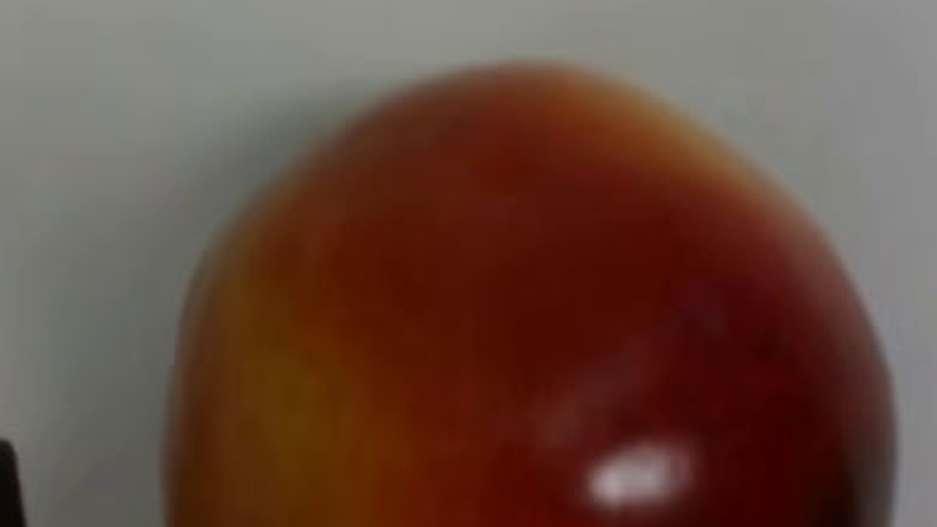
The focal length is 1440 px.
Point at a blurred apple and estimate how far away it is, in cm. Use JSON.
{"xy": [528, 416], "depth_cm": 10.8}
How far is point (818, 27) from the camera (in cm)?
17.1
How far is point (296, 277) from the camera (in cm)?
11.7
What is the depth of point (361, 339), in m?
0.112
